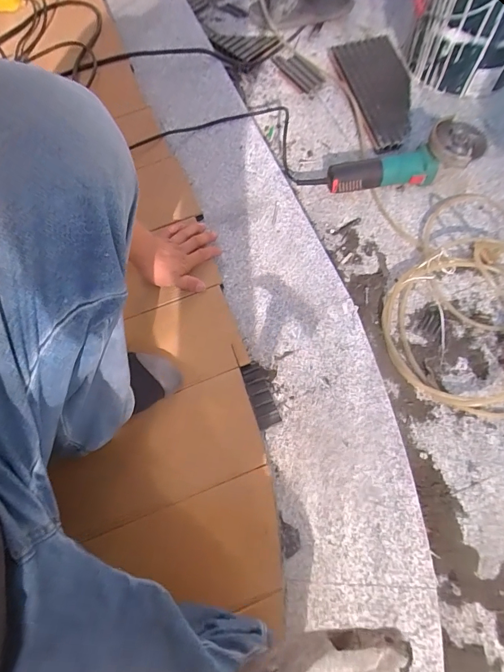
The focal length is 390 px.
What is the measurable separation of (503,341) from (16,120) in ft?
2.559

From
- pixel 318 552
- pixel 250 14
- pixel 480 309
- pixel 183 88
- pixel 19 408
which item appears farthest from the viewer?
pixel 250 14

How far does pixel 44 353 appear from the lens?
0.282m

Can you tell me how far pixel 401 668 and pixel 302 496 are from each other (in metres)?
0.297

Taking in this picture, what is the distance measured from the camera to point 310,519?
1.828ft

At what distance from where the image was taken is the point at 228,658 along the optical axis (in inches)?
15.02

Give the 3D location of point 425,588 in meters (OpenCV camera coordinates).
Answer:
(0.230, 0.334, 0.517)

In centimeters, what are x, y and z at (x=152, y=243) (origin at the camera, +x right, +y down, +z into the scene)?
(-15.4, -14.3, 60.5)

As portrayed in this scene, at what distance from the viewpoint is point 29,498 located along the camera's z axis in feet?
1.086

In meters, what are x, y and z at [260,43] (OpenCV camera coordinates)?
(0.024, -0.790, 1.058)

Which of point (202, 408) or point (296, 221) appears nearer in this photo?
point (202, 408)

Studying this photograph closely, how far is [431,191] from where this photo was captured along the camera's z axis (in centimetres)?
84.8

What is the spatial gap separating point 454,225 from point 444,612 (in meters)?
0.694

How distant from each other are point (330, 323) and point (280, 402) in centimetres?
16.0

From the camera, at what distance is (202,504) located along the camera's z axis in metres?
0.552

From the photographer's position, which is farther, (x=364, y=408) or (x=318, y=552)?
(x=364, y=408)

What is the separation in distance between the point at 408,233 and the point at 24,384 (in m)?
0.768

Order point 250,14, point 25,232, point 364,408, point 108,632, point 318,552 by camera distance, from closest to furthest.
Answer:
point 25,232 → point 108,632 → point 318,552 → point 364,408 → point 250,14

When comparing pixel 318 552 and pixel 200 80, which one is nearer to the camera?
pixel 318 552

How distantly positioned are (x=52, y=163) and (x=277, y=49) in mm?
1117

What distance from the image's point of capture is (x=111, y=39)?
951 mm

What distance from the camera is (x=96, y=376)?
466mm

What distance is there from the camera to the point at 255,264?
2.343 ft
